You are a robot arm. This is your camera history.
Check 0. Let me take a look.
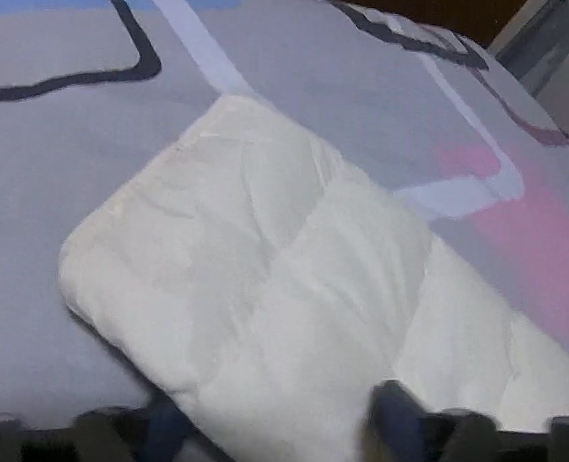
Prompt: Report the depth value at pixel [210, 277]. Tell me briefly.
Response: About 15.5 cm from the camera.

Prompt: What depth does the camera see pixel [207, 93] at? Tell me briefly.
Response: Estimated at 23.0 cm.

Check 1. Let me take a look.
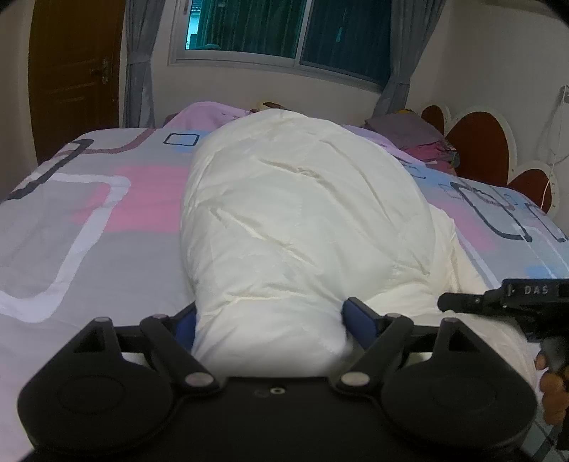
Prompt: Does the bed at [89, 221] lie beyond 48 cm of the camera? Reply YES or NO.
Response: NO

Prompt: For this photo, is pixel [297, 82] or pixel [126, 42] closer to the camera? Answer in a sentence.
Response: Pixel [126, 42] is nearer.

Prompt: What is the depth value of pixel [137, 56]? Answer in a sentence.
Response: It's about 117.8 cm away.

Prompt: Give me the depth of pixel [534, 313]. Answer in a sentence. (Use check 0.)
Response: I'd say 26.2 cm.

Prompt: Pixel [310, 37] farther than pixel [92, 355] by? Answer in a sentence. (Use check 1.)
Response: That's about 142.5 cm.

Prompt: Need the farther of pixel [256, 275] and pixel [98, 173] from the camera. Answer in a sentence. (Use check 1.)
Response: Pixel [98, 173] is the more distant one.

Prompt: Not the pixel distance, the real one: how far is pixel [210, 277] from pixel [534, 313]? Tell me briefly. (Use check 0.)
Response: ~20.2 cm

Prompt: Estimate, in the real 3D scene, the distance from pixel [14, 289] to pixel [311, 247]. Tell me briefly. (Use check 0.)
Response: approx 10.2 cm

